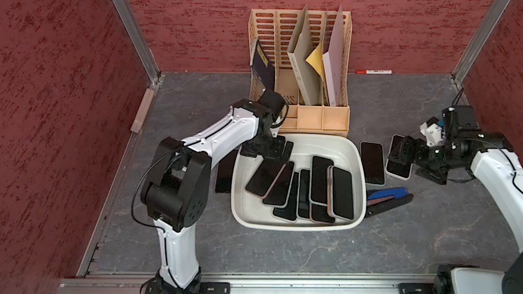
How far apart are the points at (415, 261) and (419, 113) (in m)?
0.497
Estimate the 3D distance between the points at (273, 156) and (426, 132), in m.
0.395
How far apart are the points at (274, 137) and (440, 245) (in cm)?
52.4
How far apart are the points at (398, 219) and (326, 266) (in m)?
0.240
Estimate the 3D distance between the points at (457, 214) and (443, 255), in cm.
12.9
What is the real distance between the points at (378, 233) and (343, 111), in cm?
36.5
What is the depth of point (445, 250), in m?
0.834
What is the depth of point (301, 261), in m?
0.815
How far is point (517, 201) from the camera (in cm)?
47.9
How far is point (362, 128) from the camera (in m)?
1.083
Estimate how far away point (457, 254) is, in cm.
83.1
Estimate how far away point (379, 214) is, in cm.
88.8
